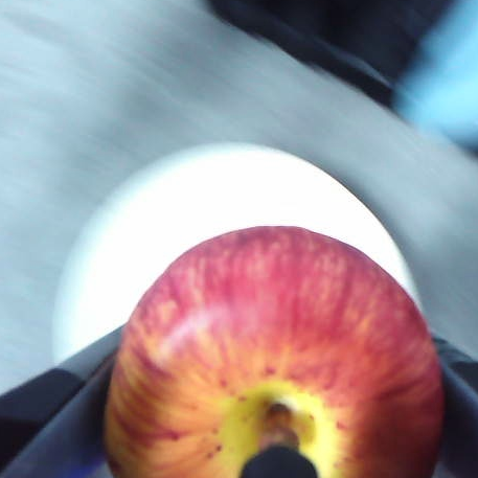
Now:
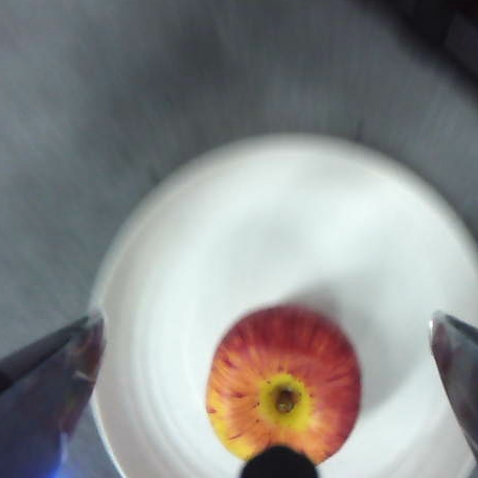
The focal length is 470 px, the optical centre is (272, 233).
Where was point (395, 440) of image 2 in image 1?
hidden
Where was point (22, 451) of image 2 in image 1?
on the gripper
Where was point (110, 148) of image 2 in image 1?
[79, 190]
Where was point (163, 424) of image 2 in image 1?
hidden
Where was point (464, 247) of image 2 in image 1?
[364, 212]
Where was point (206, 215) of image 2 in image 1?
[153, 227]
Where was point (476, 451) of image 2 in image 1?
on the gripper
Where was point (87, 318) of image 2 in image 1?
on the gripper
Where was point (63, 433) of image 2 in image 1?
on the gripper
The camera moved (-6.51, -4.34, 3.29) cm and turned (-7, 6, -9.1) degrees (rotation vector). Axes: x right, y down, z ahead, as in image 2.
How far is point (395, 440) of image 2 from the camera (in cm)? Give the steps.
Match in image 1: hidden, so can't triangulate
Estimated depth ~ 23.1 cm
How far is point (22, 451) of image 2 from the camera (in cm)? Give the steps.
Match in image 1: it moves with the camera, so can't triangulate
Estimated depth ~ 9.3 cm
